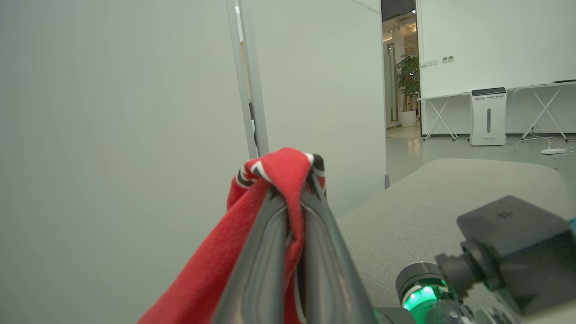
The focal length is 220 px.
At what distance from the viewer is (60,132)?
0.416 metres

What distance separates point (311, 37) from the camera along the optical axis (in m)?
0.882

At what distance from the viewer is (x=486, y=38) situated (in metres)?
2.716

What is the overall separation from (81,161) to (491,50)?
4.058 metres

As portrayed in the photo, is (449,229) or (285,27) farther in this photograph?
(285,27)

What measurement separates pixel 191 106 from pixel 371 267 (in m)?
0.588

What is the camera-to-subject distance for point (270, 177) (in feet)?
0.274

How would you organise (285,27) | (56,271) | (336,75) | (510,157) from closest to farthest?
(56,271), (285,27), (336,75), (510,157)

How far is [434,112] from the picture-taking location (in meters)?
3.512

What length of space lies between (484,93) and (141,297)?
370.5 cm

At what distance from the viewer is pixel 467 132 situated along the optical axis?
129.14 inches

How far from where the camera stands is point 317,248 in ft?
0.205

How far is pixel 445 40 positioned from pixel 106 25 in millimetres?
3927

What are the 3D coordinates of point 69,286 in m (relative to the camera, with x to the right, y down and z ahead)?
(-0.464, 0.277, 0.434)

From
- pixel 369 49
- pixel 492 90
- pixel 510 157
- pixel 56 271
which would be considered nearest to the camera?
pixel 56 271

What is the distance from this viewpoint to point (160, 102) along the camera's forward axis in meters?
0.540

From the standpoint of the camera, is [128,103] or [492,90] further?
[492,90]

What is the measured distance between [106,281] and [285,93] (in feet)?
2.430

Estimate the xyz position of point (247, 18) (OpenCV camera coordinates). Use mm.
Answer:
(-130, -434, 684)

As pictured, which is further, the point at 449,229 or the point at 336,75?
the point at 336,75

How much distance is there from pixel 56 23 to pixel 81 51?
61 millimetres

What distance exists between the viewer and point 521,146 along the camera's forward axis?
2.560 meters

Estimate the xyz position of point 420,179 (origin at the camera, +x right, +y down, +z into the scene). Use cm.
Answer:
(51.6, 9.1, 85.4)
